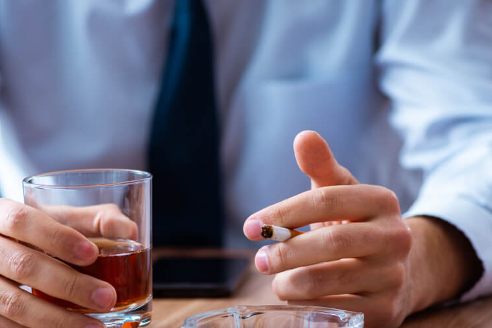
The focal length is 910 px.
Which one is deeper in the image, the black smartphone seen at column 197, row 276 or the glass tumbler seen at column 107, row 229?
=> The black smartphone.
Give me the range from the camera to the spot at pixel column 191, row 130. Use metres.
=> Approx. 0.868 m.
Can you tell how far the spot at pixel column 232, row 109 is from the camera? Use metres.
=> Approx. 0.924 m.
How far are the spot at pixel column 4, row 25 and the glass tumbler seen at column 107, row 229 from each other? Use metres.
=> Approx. 0.423 m.
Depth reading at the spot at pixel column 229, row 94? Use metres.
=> Approx. 0.939 m.
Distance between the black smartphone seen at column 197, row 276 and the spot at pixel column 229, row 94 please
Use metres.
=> Approx. 0.282 m.
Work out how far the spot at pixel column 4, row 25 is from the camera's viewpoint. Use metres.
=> Approx. 0.906 m.
